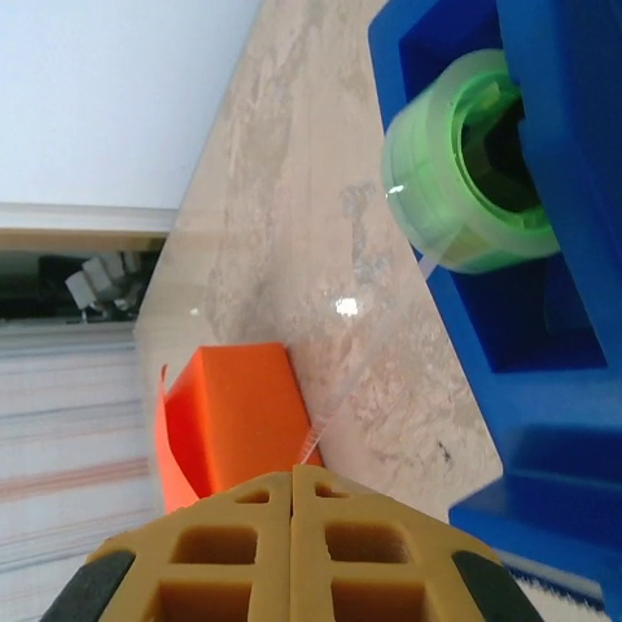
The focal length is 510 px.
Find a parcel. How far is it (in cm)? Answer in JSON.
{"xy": [237, 402], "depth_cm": 31.1}
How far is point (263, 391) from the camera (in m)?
0.32
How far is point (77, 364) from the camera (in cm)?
92.2
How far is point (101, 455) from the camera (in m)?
0.88
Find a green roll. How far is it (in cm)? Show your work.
Pixel: (451, 182)
Endpoints: (437, 78), (486, 272)
Span in pixels = √((486 - 437)² + (272 - 78)²) = 200 px
Actual span ≈ 4.3 cm
Distance = focal length · actual span / span in pixels = 510 · 4.3 / 200 = 11.0 cm
